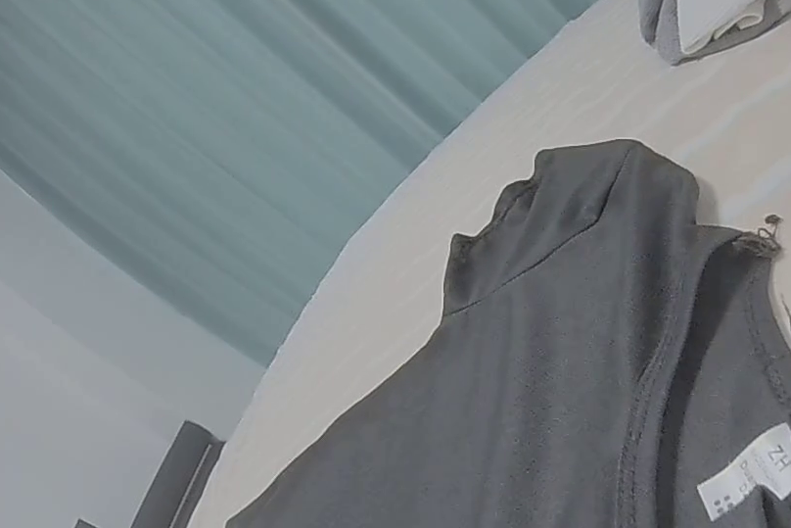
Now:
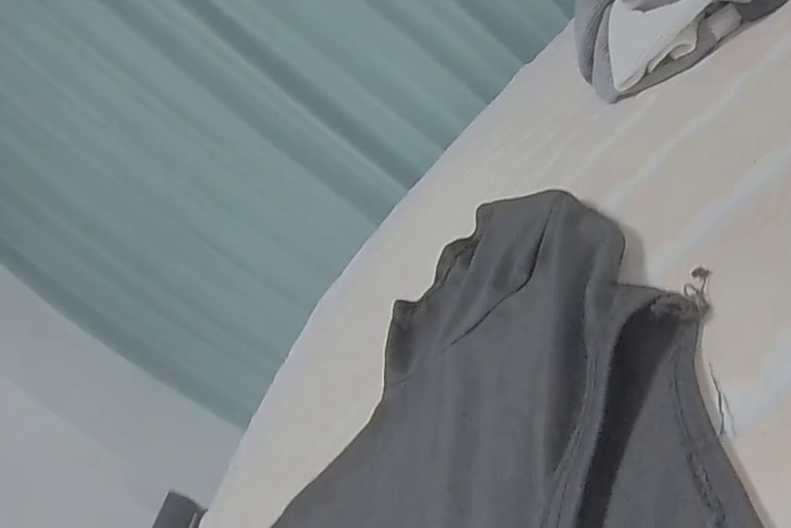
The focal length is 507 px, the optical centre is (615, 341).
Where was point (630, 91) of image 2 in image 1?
[695, 55]
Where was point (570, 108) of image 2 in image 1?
[628, 66]
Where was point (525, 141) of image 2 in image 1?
[580, 95]
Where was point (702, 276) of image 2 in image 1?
[774, 222]
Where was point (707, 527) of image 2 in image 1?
[782, 420]
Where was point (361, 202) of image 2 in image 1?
[395, 147]
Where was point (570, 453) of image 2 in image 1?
[653, 363]
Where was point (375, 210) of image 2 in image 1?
[409, 155]
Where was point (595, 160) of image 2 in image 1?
[661, 116]
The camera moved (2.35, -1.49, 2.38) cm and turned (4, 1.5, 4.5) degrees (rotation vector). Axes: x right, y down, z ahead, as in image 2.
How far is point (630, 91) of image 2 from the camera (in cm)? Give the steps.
Match in image 1: (695, 55)
Lens distortion: too large to triangulate
Estimated depth ≈ 33.6 cm
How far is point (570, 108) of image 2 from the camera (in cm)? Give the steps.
Match in image 1: (628, 66)
Lens distortion: too large to triangulate
Estimated depth ≈ 45.5 cm
